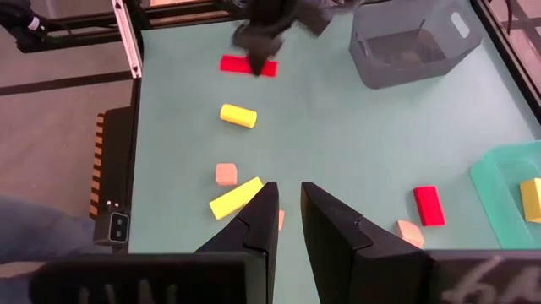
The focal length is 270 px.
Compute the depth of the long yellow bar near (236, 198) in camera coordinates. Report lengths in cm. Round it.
44 centimeters
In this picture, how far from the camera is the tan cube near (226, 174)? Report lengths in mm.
446 millimeters
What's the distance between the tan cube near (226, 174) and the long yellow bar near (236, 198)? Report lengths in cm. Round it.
4 centimeters
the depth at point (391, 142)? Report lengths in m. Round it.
0.48 meters
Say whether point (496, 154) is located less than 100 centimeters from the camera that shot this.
Yes
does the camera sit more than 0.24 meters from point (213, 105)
Yes
